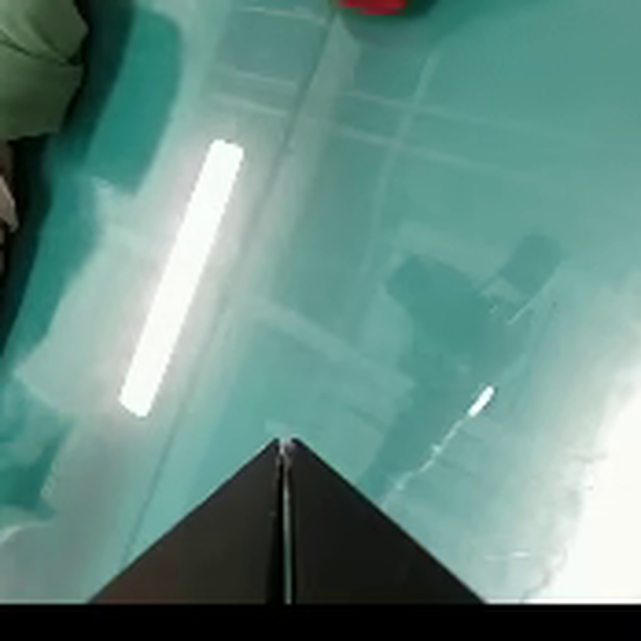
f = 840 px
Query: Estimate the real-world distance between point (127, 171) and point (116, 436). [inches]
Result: About 7.2 in.
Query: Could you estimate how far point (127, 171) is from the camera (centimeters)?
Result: I'd say 57.4 cm.
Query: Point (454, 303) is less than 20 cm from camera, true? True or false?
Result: False.
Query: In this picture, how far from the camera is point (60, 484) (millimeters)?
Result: Close to 561 mm.
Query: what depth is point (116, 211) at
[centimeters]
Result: Roughly 57.4 cm.
